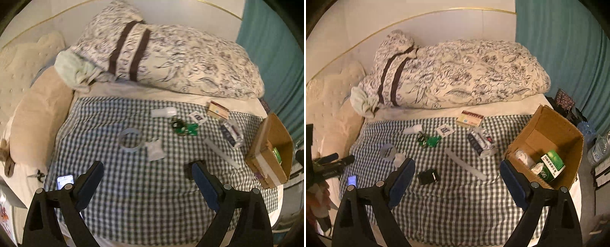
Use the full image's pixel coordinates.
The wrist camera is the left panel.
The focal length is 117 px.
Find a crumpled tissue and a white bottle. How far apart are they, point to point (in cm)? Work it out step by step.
Crumpled tissue: pixel (154, 151), depth ≈ 37.9 cm
White bottle: pixel (163, 112), depth ≈ 44.3 cm
Gap in the image plane ≈ 14.1 cm
Depth gap = 44.3 − 37.9 = 6.4 cm
Distance = √(gap in the image plane² + depth gap²) = √(14.1² + 6.4²) = 15.5 cm
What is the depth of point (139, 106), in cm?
47.0
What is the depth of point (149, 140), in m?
0.40
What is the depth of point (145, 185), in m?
0.33
